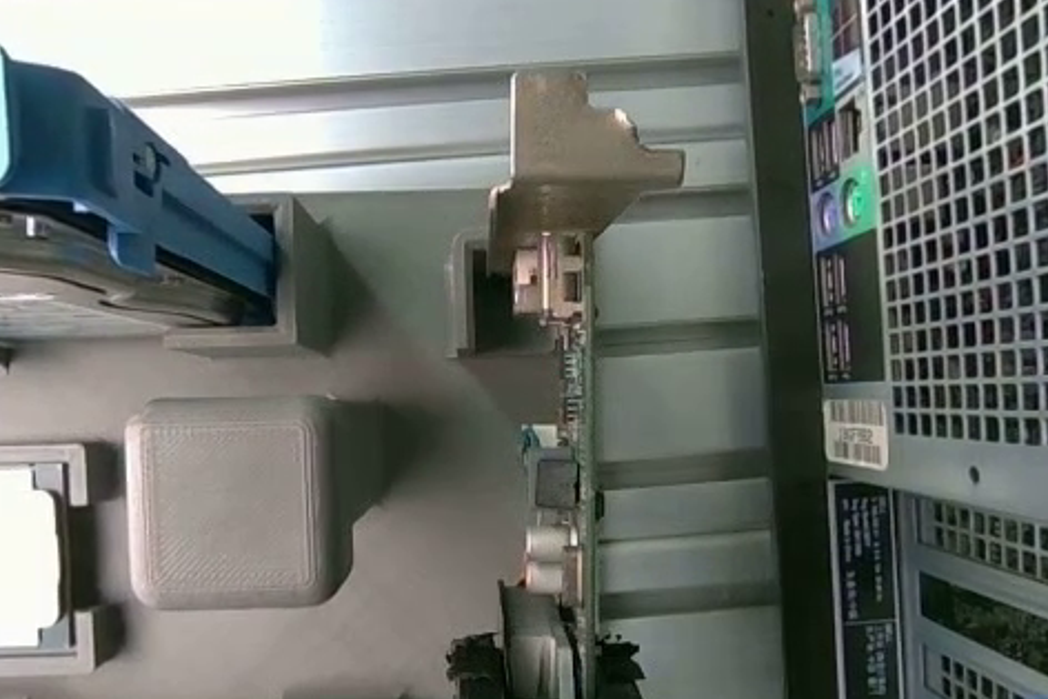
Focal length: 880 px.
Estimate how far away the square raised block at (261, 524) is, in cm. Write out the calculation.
Real size ≈ 2.9 cm
Opposite edges: (259, 399), (263, 609)
Size in the image = √((263 − 259)² + (609 − 399)²) = 210 px
Distance from the camera = focal length × real size / size in the image = 880 × 2.9 / 210 = 12.2 cm
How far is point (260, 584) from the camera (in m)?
0.118
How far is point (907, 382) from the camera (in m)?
0.200
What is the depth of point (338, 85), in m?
0.261
